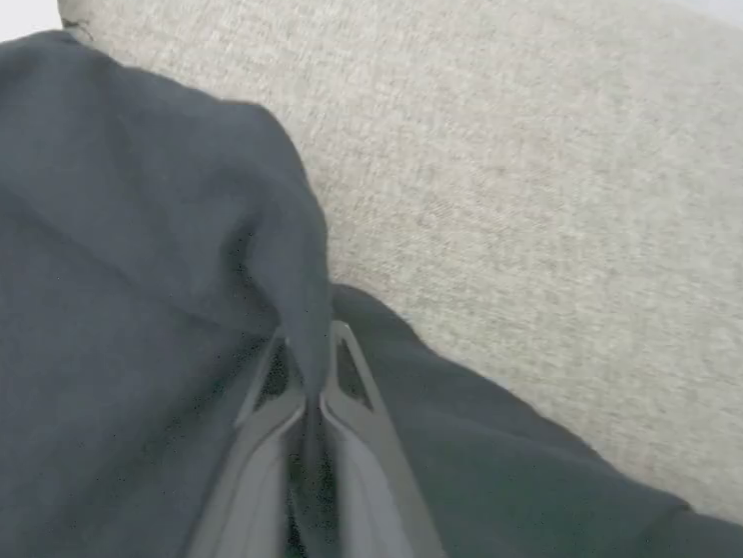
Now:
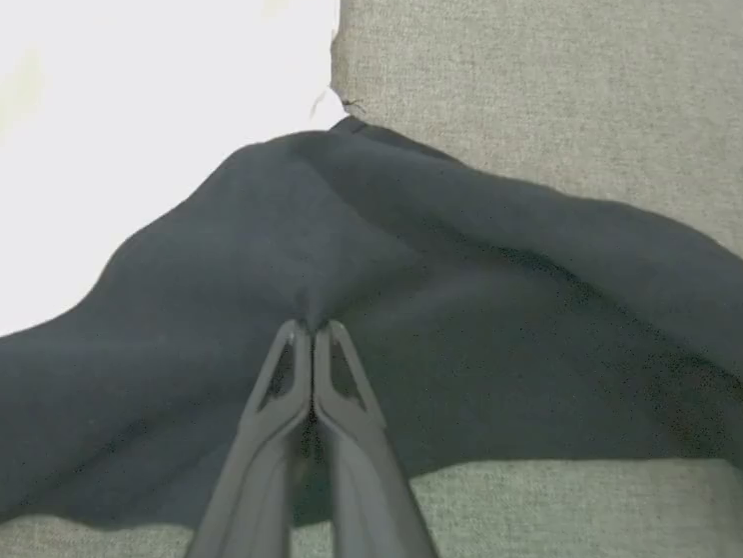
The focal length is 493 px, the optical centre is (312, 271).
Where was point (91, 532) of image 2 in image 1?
out of view
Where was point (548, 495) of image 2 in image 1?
out of view
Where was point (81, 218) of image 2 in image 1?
out of view
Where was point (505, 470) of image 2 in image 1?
out of view
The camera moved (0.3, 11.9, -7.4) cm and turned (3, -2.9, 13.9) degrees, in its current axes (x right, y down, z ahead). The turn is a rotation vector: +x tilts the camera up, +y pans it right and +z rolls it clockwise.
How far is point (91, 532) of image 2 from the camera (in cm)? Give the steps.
Same point in image 1: out of view, so can't triangulate
Estimated depth ~ 12.7 cm
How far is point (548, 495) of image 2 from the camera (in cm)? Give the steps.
Same point in image 1: out of view, so can't triangulate
Estimated depth ~ 13.2 cm
